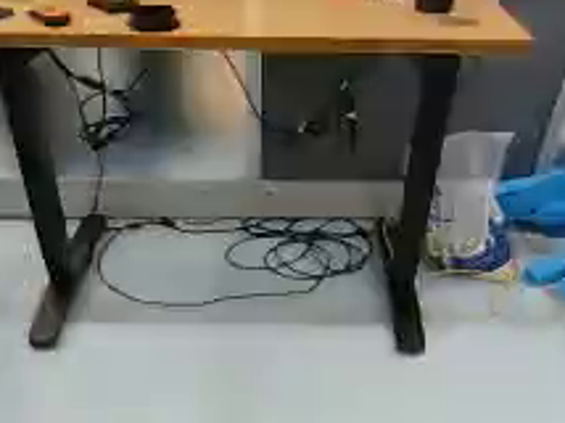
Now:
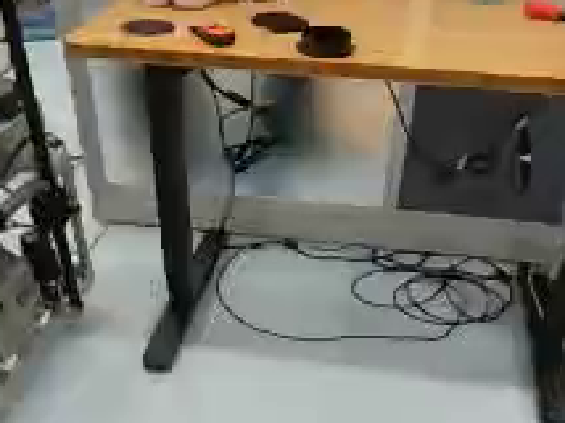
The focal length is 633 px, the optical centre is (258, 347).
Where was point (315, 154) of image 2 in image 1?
[180, 136]
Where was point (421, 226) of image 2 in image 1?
[284, 194]
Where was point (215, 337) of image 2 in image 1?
[99, 312]
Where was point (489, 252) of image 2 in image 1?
[348, 212]
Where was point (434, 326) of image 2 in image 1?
[302, 281]
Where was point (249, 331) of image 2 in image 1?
[132, 304]
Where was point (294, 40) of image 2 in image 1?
[125, 19]
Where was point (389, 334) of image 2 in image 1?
[262, 292]
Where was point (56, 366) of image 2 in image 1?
out of view
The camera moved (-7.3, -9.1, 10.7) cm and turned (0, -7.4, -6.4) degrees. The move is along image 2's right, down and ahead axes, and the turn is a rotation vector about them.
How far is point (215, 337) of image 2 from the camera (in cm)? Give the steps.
Same point in image 1: (99, 312)
Lens distortion: small
Corrected for the turn = (99, 312) rotated by (0, 7.4, 6.4) degrees = (188, 300)
Parallax in y = 300 - 337 = -37 px
Pixels from centre = 300 - 347 = -47 px
Depth = (focal length · move down - pixels from centre · move ahead) / parallax = (633 · (-9.1) - (-47) · 10.7) / (-37) = (-5760.3 - (-502.9)) / (-37) = -5257.4 / (-37) = 142.1 cm
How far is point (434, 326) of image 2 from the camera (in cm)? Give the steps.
Same point in image 1: (302, 281)
Lens distortion: small
Corrected for the turn = (302, 281) rotated by (0, 7.4, 6.4) degrees = (392, 290)
Parallax in x = 392 - 434 = -42 px
Pixels from centre = 392 - 258 = 134 px
Depth = (focal length · move right - pixels from centre · move ahead) / parallax = (633 · (-7.3) - 134 · 10.7) / (-42) = (-4620.9 - 1433.8) / (-42) = -6054.7 / (-42) = 144.2 cm
